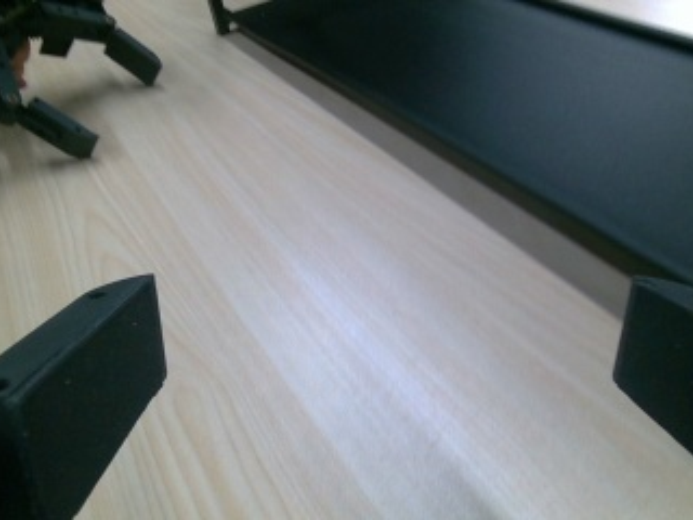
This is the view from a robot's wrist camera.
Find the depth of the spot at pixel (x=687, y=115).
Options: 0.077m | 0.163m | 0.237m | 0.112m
0.237m
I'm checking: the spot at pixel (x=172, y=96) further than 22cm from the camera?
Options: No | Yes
Yes
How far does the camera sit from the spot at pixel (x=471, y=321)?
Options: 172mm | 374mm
172mm
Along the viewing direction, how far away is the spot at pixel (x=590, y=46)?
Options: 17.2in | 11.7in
11.7in
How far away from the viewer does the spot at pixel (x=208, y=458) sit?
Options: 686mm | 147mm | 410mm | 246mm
147mm
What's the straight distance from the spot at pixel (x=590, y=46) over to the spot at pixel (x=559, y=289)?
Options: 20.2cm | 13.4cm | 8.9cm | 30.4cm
20.2cm
